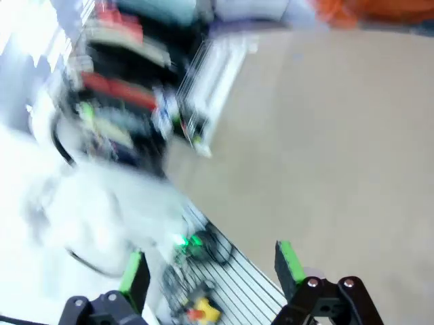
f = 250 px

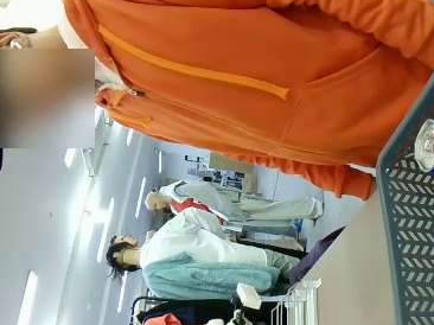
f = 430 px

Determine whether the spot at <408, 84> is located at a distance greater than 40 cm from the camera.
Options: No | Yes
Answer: Yes
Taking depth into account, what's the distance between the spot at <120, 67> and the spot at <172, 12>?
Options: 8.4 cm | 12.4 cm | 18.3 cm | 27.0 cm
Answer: 12.4 cm
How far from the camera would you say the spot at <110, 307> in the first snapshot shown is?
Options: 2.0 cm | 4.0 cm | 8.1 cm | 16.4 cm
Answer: 8.1 cm
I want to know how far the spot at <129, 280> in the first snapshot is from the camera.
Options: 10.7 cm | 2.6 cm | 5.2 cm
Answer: 10.7 cm
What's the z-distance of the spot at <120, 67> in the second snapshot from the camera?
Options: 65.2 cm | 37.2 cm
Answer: 65.2 cm
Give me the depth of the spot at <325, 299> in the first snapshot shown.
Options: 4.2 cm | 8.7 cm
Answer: 8.7 cm
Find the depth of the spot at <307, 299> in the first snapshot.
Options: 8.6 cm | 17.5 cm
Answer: 8.6 cm
